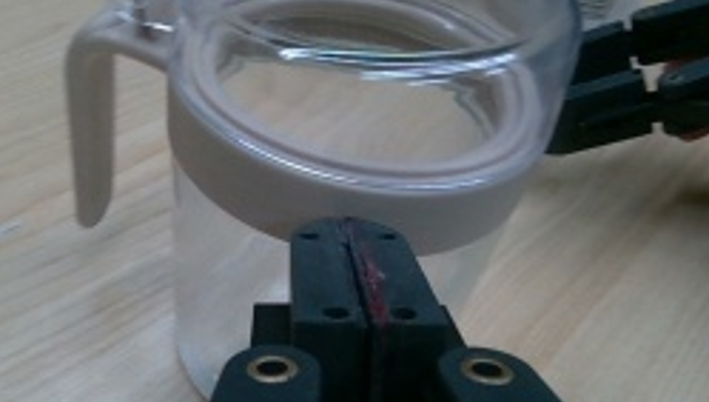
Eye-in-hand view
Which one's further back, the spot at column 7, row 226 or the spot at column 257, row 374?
The spot at column 7, row 226 lies farther out.
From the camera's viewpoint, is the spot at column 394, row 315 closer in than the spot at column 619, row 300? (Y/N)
Y.
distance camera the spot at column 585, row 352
I'd say 8.2in.
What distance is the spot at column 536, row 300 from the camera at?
Close to 8.7in.
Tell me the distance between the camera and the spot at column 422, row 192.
It's about 4.3in away.
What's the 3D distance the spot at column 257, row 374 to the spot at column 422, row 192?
Somewhere around 2.0in.
